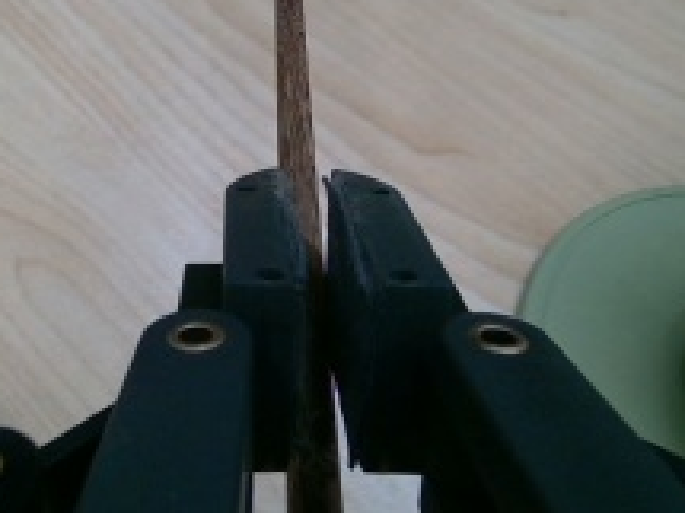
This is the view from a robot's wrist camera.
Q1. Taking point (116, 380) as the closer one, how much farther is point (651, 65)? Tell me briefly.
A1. The front-to-back separation from point (116, 380) back to point (651, 65) is 112 mm.

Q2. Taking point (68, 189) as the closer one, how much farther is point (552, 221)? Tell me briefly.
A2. The front-to-back separation from point (68, 189) back to point (552, 221) is 33 mm.

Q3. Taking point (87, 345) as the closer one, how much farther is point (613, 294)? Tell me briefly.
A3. The front-to-back separation from point (87, 345) back to point (613, 294) is 39 mm.

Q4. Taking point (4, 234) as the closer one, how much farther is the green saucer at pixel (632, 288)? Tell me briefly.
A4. The front-to-back separation from point (4, 234) back to the green saucer at pixel (632, 288) is 31 mm.

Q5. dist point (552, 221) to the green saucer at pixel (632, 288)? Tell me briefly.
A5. Straight-line distance, point (552, 221) to the green saucer at pixel (632, 288): 29 mm.

